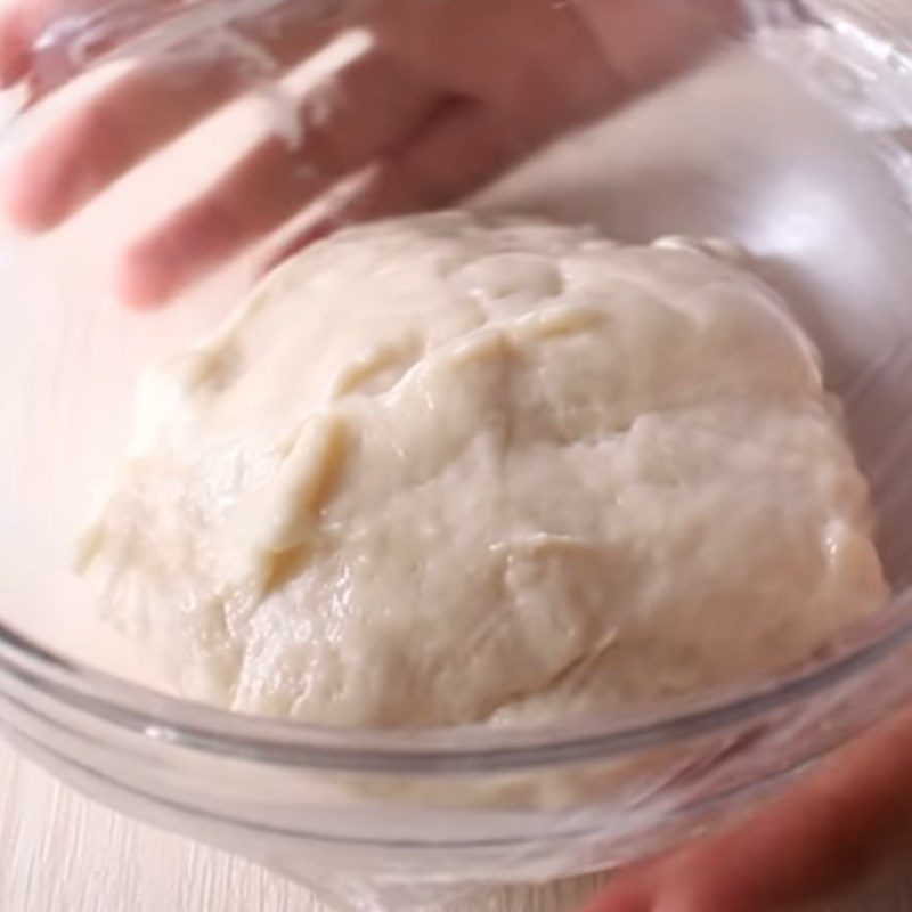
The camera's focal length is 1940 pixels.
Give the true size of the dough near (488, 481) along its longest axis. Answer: Roughly 16.5 centimeters
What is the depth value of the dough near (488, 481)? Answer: Roughly 42.3 centimeters
